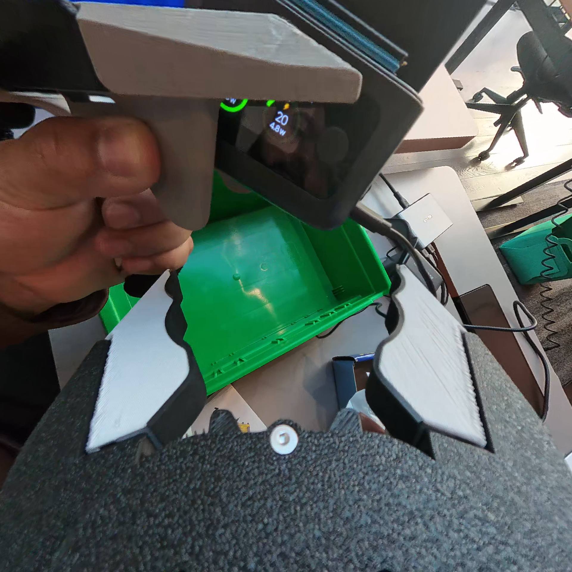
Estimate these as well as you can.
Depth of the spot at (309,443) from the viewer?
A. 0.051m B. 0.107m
A. 0.051m

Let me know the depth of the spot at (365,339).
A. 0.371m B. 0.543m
A. 0.371m

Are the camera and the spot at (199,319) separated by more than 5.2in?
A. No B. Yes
B. Yes

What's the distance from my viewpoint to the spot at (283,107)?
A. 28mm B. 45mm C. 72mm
C. 72mm

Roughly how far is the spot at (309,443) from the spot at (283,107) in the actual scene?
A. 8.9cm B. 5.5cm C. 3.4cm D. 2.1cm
A. 8.9cm

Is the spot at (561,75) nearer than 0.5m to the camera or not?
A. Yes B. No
B. No

